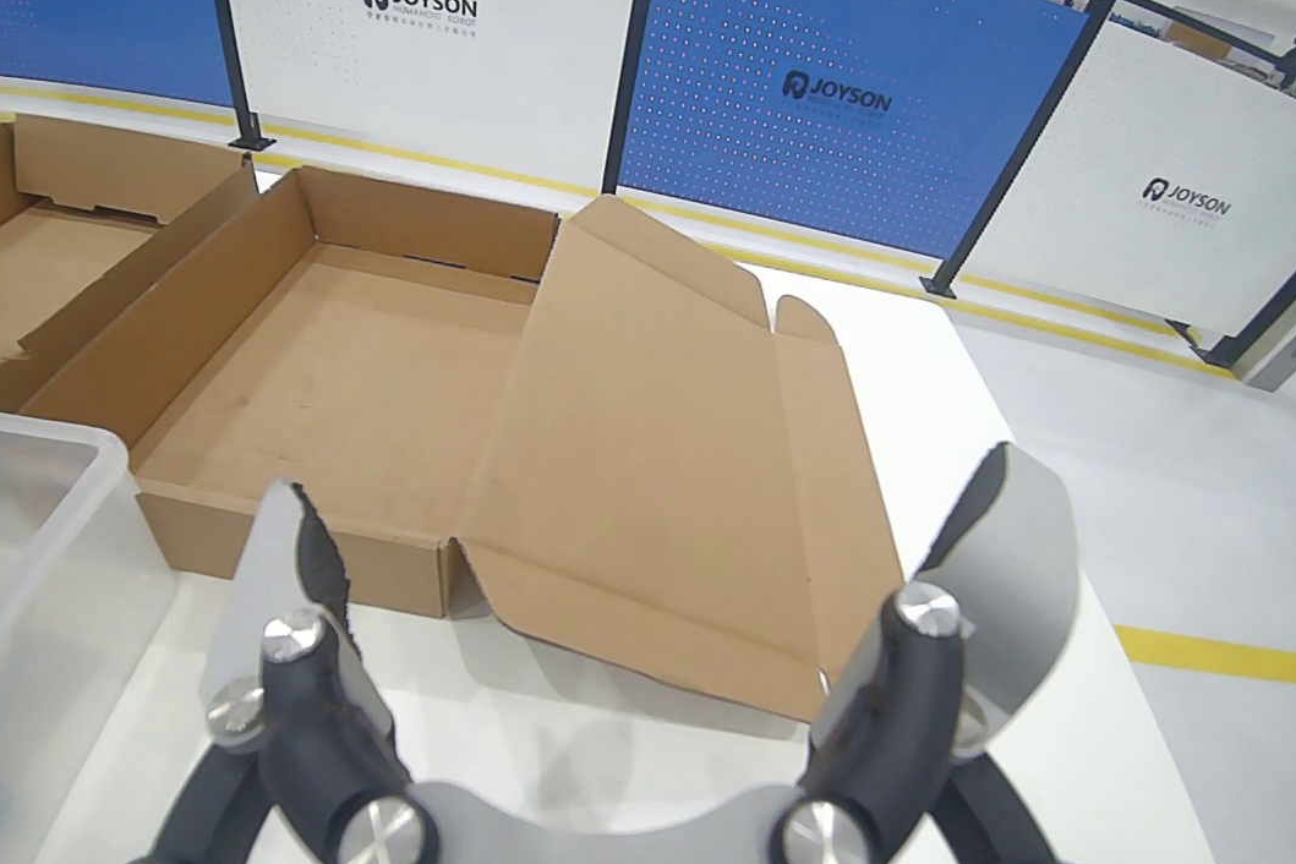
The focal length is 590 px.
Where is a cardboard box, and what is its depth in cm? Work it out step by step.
Location: (645, 465)
Edges: (118, 316), (880, 500)
Apparent size = √((880 − 118)² + (500 − 316)²) = 784 px
Physical size ≈ 48.1 cm
Distance from the camera = focal length × physical size / apparent size = 590 × 48.1 / 784 = 36.2 cm
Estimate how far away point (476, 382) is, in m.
0.413
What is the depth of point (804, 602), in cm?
33.5
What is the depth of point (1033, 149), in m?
2.044
